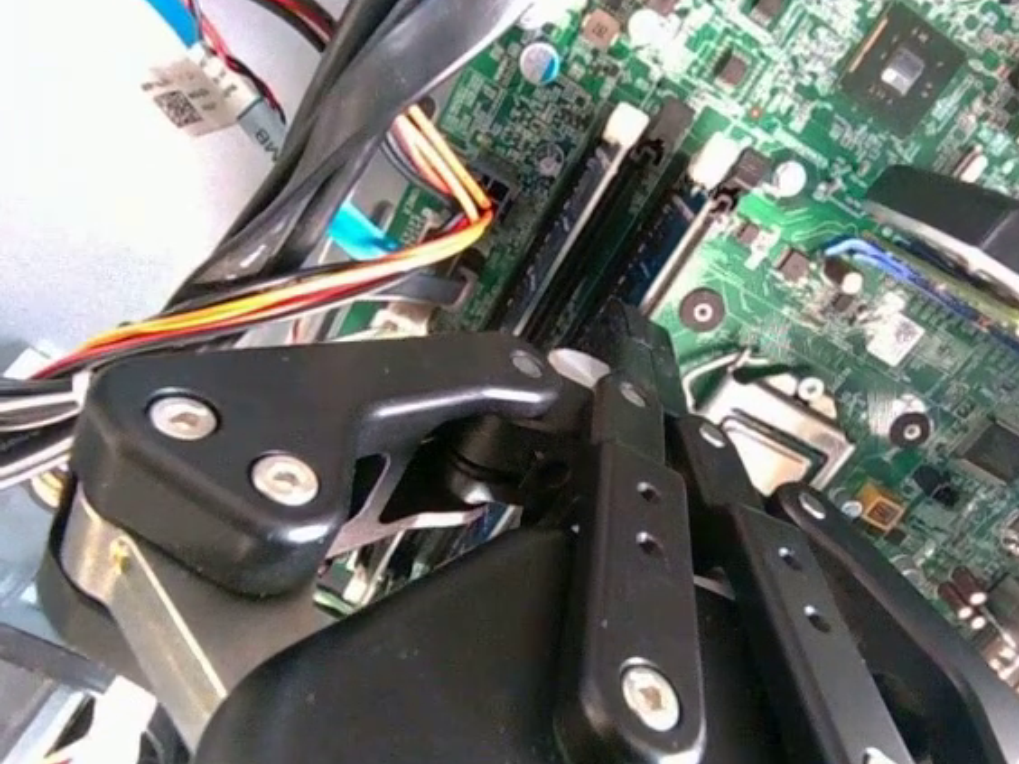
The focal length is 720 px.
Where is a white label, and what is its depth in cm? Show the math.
Position in the image: (897, 336)
Edges: (880, 358), (909, 317)
Apparent size = sqrt((909 - 880)^2 + (358 - 317)^2) = 50 px
Real size ≈ 1.3 cm
Depth = focal length * real size / apparent size = 720 * 1.3 / 50 = 18.7 cm
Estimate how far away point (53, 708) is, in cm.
14.3
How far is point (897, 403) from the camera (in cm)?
20.4
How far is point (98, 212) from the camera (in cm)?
18.1
